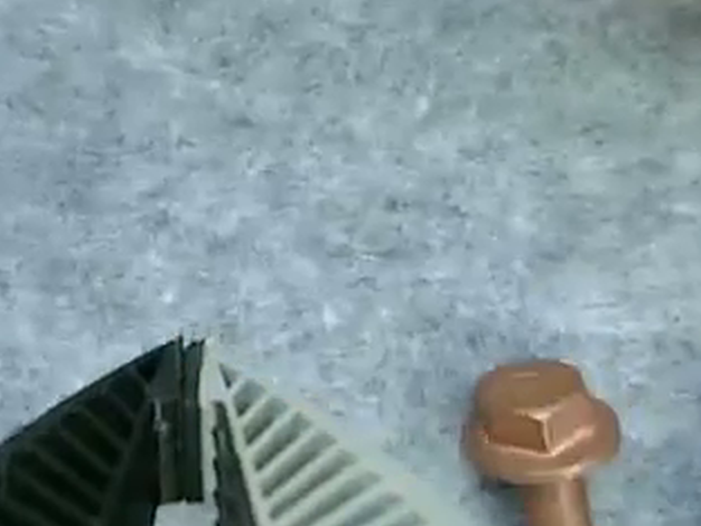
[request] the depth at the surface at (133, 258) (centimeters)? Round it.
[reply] 13 centimeters
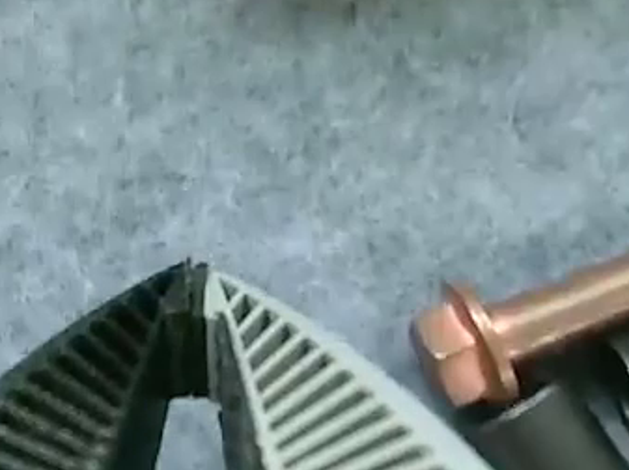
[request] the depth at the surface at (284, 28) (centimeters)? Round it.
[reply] 15 centimeters
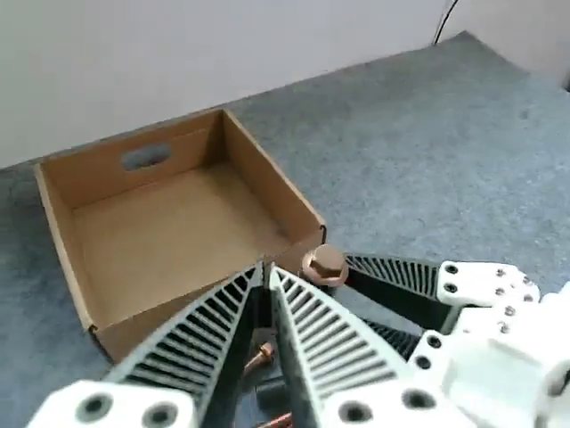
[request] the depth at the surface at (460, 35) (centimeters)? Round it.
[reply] 66 centimeters
